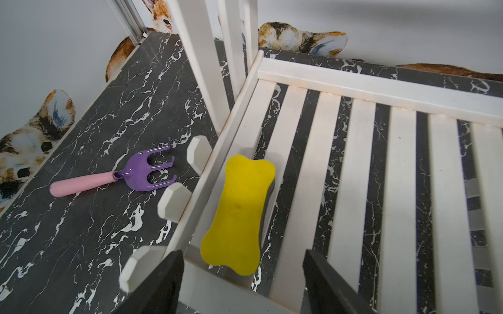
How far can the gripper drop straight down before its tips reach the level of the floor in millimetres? 165
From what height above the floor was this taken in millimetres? 273
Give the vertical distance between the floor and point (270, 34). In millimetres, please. 17
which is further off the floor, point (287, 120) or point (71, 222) point (287, 120)
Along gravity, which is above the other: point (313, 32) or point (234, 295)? point (234, 295)
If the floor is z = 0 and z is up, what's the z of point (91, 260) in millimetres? 0
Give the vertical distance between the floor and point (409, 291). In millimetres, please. 133
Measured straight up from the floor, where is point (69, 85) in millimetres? 16
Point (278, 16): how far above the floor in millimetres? 53
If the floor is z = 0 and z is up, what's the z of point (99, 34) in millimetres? 44
